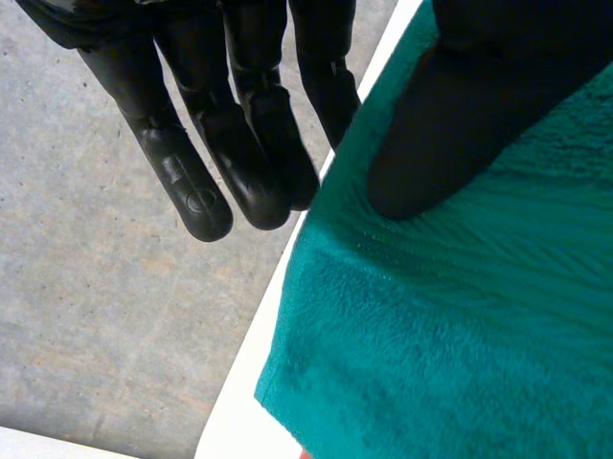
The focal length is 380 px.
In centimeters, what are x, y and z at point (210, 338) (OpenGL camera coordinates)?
(-13.7, -15.0, -53.0)

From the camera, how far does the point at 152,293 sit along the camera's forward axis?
0.504m

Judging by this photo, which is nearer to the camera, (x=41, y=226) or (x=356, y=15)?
(x=41, y=226)

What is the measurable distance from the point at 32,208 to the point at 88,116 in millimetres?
133

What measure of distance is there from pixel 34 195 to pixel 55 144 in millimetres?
67

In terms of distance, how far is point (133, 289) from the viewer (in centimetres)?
49.7

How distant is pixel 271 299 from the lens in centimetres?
49.8

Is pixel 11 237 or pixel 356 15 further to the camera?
pixel 356 15

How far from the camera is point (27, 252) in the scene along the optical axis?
0.461 metres

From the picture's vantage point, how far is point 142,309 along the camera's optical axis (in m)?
0.503

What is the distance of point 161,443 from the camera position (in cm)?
52.8

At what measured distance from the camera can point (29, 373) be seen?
18.73 inches

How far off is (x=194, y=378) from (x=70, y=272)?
219 millimetres

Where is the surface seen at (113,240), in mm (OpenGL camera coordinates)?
(-251, -10, -484)

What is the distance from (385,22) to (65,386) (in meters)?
0.671

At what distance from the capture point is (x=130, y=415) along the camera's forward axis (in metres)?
0.513

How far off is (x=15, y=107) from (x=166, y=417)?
44.3 cm

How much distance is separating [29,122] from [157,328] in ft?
0.984

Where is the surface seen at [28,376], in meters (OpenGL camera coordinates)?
(-0.357, -0.184, -0.476)

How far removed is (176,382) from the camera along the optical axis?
52.4 cm

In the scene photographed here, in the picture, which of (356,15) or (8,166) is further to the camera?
(356,15)
